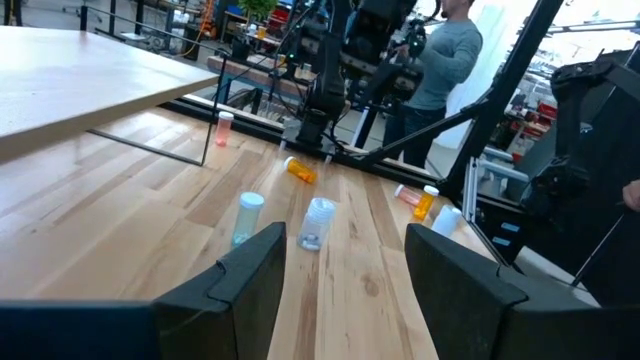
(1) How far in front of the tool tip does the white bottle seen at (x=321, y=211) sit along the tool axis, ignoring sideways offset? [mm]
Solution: 262
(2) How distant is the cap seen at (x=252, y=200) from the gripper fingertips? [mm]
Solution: 262
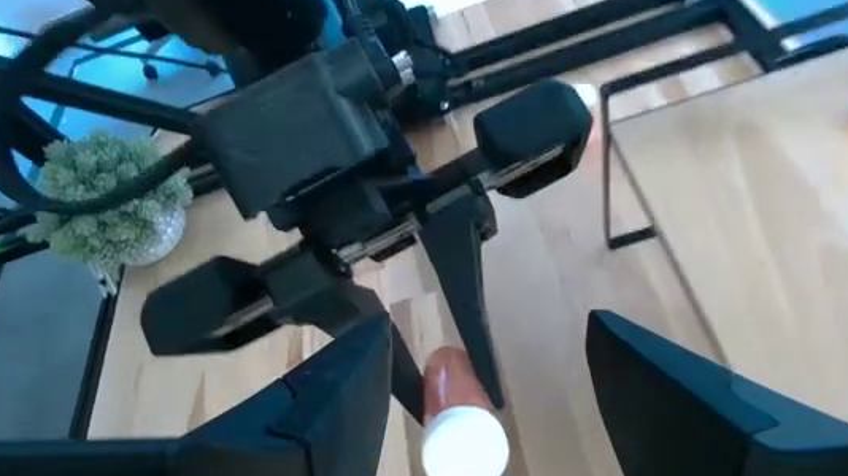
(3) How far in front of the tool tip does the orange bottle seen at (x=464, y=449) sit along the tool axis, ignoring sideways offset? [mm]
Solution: 25
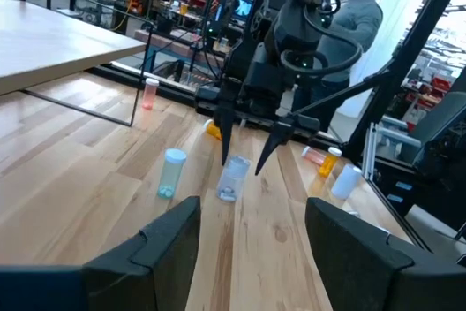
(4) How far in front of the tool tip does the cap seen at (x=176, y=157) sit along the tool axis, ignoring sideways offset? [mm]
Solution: 233
